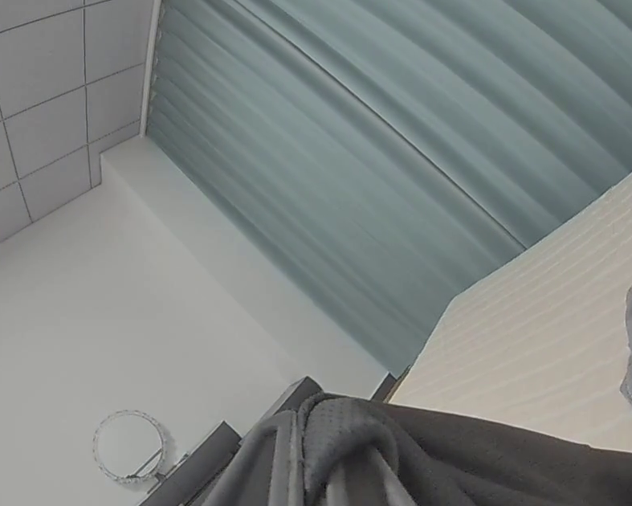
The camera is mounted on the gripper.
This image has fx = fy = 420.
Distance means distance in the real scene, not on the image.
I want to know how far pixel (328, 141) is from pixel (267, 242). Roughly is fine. 114 cm
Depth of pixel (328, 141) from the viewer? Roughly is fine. 222 cm
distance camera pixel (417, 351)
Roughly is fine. 283 cm
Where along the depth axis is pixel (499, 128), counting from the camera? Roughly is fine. 163 cm
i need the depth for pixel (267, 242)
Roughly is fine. 313 cm
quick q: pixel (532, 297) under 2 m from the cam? Yes
